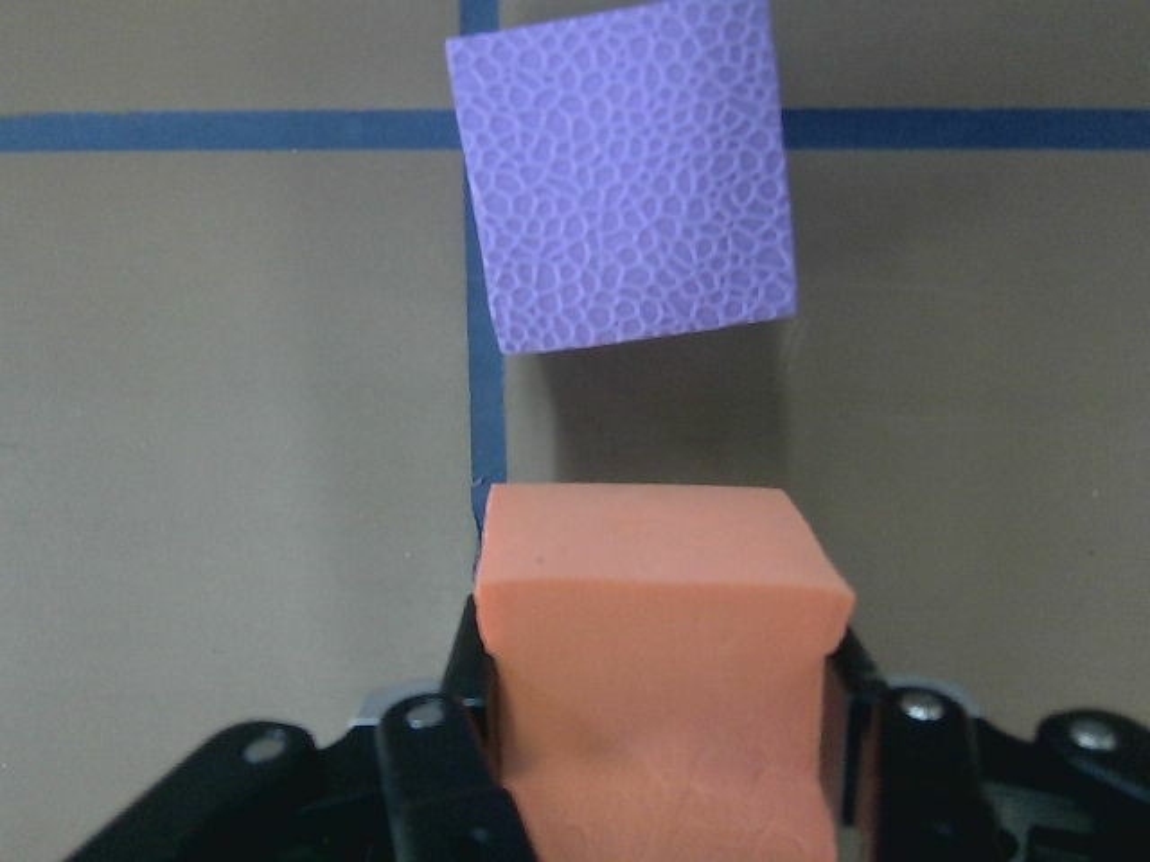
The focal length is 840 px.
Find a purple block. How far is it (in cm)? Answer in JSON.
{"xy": [624, 175], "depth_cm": 15.3}
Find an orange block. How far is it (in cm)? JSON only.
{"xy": [656, 667], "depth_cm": 13.2}
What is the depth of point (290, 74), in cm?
21.6
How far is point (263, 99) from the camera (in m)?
0.217
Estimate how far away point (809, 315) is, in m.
0.224
